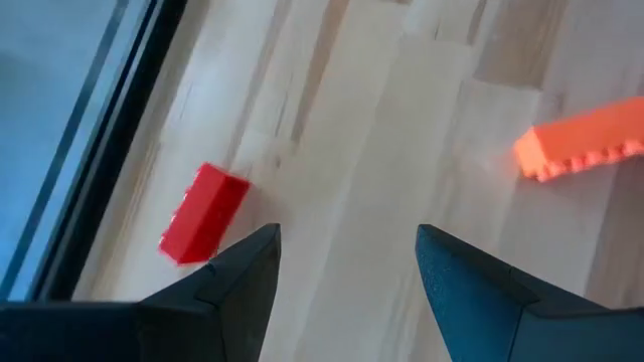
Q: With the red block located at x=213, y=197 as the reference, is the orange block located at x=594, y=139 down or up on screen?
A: up
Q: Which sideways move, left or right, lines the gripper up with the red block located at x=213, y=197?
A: left
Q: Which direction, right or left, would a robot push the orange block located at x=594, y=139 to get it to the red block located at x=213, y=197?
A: left
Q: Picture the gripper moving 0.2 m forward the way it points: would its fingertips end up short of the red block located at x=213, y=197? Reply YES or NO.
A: NO
